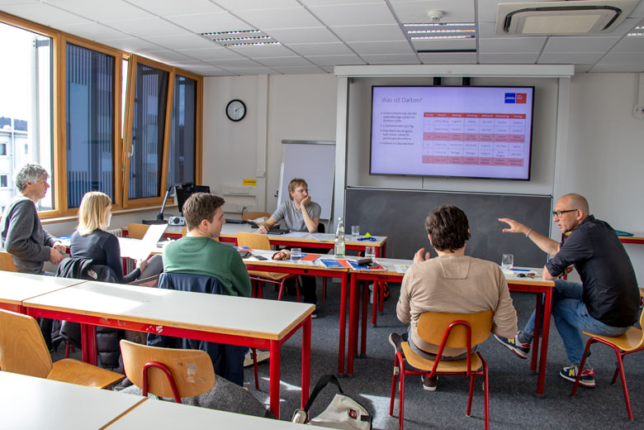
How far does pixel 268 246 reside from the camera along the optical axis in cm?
441

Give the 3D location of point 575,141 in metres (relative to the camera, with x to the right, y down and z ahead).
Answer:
(3.19, -0.92, 6.24)

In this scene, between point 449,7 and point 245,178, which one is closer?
point 449,7

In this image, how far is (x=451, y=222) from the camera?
260 centimetres

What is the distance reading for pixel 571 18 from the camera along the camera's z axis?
3863 mm

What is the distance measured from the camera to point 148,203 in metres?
6.56

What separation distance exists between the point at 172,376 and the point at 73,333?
1303 mm

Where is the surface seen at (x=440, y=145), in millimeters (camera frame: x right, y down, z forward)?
(1506, -876, 6285)

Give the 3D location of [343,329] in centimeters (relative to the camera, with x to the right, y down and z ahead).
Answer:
(14, 78, 337)

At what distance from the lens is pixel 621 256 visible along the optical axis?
3.06 metres

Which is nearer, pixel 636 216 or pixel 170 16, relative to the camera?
pixel 170 16

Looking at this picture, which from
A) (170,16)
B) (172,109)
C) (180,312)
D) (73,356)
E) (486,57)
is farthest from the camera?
(172,109)

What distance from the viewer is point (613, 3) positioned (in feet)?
11.7

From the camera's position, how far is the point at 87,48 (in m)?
5.38

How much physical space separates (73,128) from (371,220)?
3.62 metres

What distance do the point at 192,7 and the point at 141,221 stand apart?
121 inches

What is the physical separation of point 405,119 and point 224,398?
5.07 metres

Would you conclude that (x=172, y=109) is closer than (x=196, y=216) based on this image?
No

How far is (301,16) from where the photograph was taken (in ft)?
14.2

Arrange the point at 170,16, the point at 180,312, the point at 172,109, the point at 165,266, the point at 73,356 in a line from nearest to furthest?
the point at 180,312 < the point at 165,266 < the point at 73,356 < the point at 170,16 < the point at 172,109

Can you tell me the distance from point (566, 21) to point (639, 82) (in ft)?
9.36

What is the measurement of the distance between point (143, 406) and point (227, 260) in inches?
47.3

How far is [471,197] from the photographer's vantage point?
616cm
